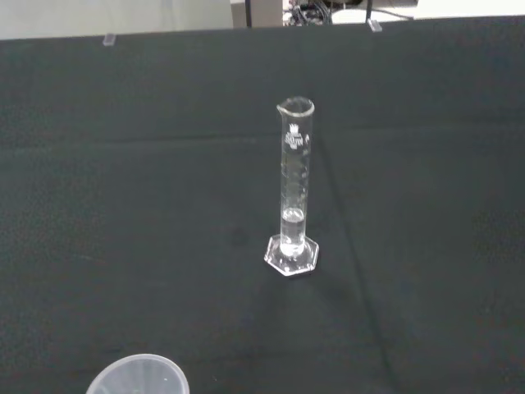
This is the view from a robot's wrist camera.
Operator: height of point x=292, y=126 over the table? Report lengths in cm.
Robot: Roughly 18.5 cm
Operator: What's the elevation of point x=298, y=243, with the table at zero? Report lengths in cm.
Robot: Roughly 3.2 cm
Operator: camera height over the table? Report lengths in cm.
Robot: Roughly 43.8 cm
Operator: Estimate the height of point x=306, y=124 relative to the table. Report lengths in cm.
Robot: Roughly 18.7 cm
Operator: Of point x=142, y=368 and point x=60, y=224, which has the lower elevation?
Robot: Point x=60, y=224
